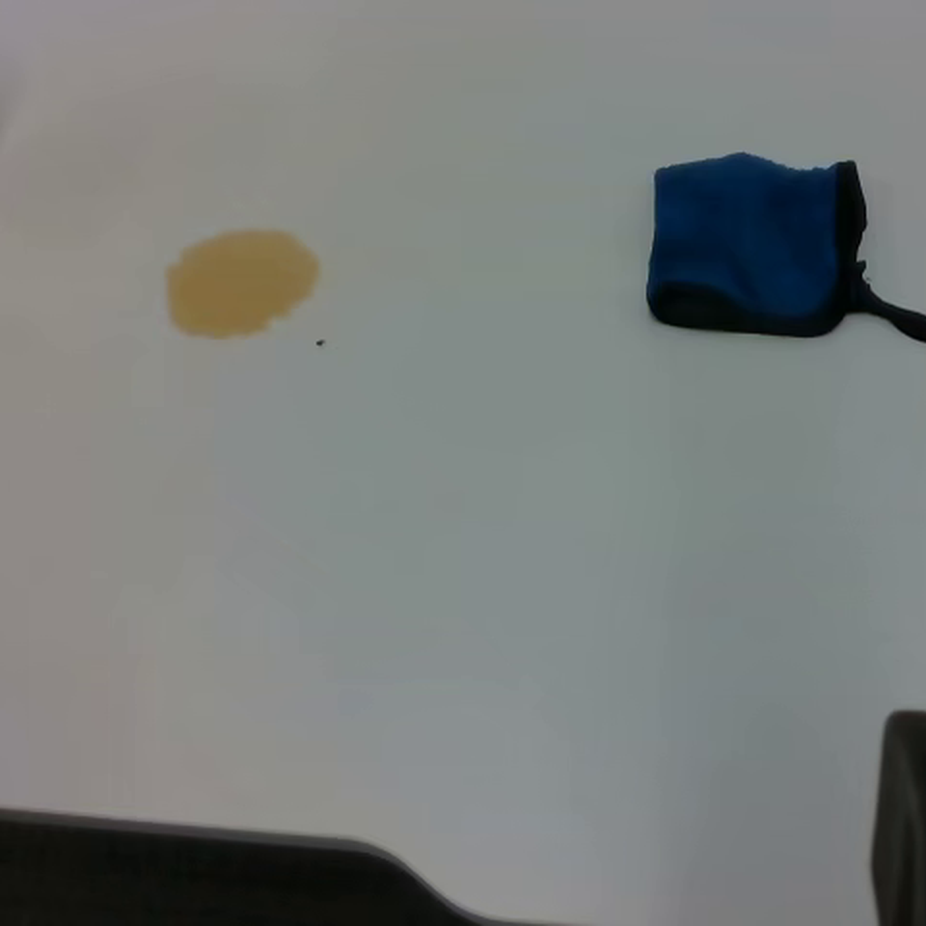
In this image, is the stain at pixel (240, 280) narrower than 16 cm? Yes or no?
Yes
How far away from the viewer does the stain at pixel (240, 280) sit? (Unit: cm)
Roughly 62.0 cm.
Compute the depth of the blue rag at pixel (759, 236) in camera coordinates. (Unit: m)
It's 0.615 m away.
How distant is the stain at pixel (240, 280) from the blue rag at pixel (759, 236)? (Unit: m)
About 0.273 m apart.
